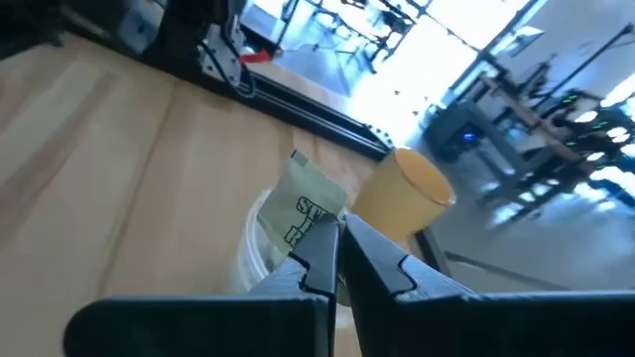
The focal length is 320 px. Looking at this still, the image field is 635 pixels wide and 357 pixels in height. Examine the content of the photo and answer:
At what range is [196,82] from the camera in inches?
16.56

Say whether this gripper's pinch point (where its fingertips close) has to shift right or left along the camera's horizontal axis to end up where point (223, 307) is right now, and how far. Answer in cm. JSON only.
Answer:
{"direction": "left", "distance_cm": 2.0}

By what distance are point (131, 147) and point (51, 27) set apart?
0.134 meters

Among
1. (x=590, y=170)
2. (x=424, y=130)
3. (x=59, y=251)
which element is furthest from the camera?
(x=424, y=130)

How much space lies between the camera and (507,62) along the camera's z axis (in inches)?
139.20

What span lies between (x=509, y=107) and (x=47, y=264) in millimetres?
4069

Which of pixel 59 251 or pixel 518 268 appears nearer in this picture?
pixel 59 251

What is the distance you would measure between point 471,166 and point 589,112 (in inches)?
43.96

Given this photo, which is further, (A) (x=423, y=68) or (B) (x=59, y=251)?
(A) (x=423, y=68)

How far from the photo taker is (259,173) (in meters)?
0.371

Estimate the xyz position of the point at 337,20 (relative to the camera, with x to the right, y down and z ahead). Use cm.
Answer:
(29.0, -200.8, 414.3)

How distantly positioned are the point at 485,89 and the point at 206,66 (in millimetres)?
3827

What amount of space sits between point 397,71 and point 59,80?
451.0 cm

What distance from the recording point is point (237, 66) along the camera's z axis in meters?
0.446

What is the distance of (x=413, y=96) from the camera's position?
13.679ft

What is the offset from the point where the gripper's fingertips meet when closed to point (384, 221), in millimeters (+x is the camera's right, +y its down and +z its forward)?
(66, 31, 248)

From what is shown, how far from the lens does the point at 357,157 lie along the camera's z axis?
52.8 centimetres

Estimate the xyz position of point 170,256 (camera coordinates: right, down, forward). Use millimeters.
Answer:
(-112, 61, 248)

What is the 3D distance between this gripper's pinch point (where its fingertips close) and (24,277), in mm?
205

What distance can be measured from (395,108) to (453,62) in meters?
1.278

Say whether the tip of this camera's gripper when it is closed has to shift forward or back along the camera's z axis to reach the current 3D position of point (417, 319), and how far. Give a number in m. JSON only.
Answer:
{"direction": "back", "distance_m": 0.056}

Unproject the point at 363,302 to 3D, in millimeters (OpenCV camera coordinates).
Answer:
(12, 32, 82)

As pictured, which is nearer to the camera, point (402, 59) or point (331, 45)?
point (331, 45)

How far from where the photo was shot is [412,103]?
408.9 centimetres

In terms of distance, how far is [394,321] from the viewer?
0.063 meters

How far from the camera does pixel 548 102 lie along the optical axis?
3.237 metres

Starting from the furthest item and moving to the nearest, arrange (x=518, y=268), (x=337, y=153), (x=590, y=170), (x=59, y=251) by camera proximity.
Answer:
1. (x=590, y=170)
2. (x=518, y=268)
3. (x=337, y=153)
4. (x=59, y=251)
